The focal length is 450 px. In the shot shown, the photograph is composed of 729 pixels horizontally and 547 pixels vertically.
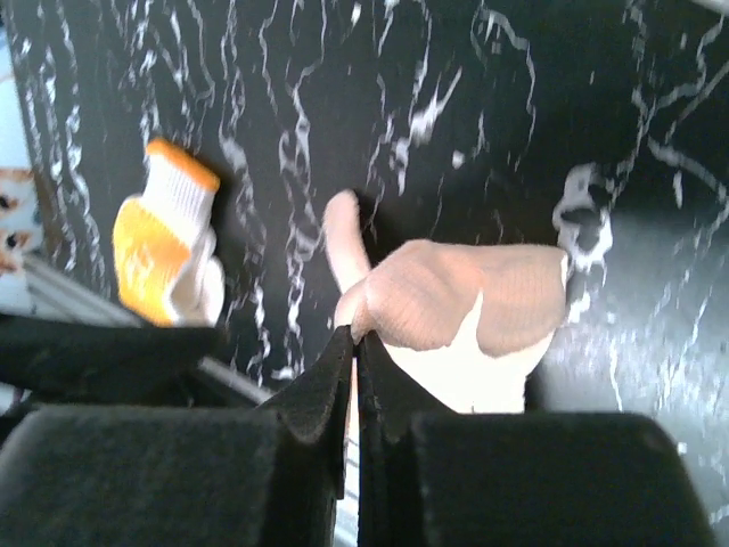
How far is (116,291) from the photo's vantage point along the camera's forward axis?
438mm

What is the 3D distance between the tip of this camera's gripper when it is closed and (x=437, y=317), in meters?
0.028

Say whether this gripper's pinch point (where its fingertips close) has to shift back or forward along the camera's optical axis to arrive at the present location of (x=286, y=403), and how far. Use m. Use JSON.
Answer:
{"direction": "back", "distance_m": 0.066}

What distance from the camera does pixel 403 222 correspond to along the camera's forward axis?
240 mm

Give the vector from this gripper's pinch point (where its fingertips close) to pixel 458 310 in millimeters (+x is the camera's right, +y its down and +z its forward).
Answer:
(36, -8, 12)

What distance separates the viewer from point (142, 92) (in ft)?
1.095

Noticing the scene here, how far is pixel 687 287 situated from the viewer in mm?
176

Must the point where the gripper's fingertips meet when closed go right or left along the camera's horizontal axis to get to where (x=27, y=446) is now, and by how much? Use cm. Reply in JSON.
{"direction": "left", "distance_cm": 2.1}

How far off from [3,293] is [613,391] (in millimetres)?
658

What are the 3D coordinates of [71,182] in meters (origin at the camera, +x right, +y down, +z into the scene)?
(-0.288, -0.093, 0.432)

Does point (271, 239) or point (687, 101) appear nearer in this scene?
point (687, 101)

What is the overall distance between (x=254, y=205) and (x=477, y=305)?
0.185 metres

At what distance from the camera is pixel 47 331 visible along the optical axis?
164 mm

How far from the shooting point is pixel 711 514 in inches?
7.65

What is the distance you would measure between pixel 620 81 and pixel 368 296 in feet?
0.424

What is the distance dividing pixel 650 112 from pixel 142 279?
0.320 meters

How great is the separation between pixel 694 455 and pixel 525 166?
5.72 inches

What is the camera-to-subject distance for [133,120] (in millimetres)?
349

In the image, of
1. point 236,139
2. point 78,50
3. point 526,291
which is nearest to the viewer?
point 526,291

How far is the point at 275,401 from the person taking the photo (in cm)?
8.5

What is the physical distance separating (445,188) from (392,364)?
0.135m

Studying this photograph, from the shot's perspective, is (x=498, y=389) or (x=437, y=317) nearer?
(x=437, y=317)

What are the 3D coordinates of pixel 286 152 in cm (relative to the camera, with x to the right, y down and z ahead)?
(-4.8, -7.7, 27.2)

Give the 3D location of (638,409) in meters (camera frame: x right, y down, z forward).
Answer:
(0.123, 0.059, 0.199)

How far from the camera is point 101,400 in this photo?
18.7 centimetres

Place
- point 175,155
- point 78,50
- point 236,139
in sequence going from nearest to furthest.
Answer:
point 236,139
point 175,155
point 78,50

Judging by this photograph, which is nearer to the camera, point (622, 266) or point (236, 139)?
point (622, 266)
